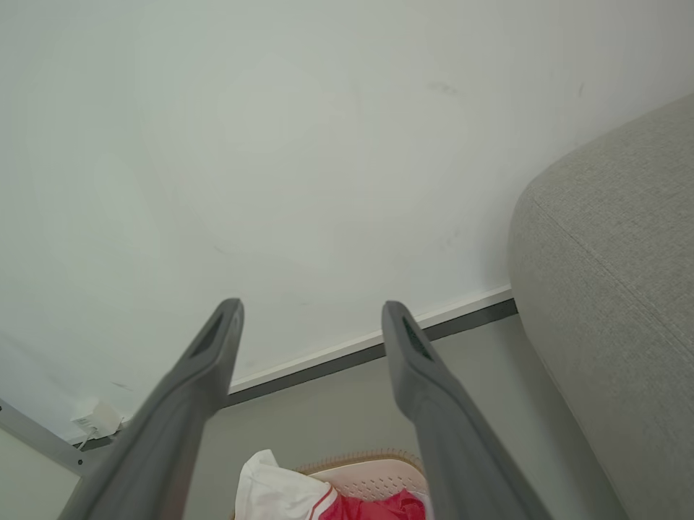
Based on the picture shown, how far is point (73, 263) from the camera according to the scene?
2.072ft

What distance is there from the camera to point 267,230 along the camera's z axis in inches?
23.72

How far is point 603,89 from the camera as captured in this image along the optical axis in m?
0.50

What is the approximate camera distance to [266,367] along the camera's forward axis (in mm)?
786

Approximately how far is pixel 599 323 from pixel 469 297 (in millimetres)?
406

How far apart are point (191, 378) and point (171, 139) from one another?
544 millimetres

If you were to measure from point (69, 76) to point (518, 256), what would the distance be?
0.64 metres

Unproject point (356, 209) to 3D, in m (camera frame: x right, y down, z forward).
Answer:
(0.013, -0.082, 0.586)

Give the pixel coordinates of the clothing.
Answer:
(290, 490)

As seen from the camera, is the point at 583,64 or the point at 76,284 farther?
the point at 76,284

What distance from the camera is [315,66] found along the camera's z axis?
1.570ft

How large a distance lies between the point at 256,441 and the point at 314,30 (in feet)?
2.46

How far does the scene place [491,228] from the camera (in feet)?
2.00

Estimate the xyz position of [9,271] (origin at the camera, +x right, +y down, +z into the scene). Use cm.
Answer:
(-68.1, 1.9, 63.8)

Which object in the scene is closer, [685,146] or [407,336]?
[407,336]

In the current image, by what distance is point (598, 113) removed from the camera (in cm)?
51.6

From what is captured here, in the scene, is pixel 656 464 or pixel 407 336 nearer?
pixel 407 336

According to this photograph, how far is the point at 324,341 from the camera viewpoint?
744mm

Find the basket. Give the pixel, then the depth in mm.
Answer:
(361, 470), 449 mm

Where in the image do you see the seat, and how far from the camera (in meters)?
[665, 289], 0.241 meters
